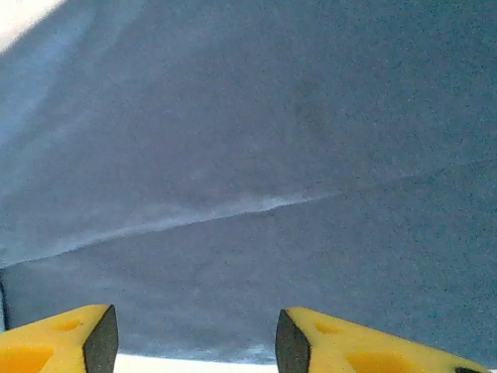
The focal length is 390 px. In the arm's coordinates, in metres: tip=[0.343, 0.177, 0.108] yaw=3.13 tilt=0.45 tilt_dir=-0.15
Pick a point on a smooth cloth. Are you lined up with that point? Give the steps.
Smooth cloth: pixel (253, 144)
Spot straight below the gripper: (286, 187)
Gap right in the picture ≈ -0.016 m
Gap up in the picture ≈ 0.017 m
Picture right, in the arm's axes = (cos(yaw), sin(yaw)) = (cos(3.13), sin(3.13)) = (-1.000, 0.012)
Picture up, in the arm's axes = (-sin(yaw), cos(yaw)) = (-0.012, -1.000)
Move = gap right · picture right + gap up · picture up = -0.016 · (-1.000, 0.012) + 0.017 · (-0.012, -1.000) = (0.016, -0.017) m
New position = tip + move = (0.343, 0.177) + (0.016, -0.017) = (0.359, 0.160) m
Distance to move = √(0.016² + (-0.017)²) = 0.023 m
Lined up (within 0.02 m)? 0.023 ≥ 0.02, so no
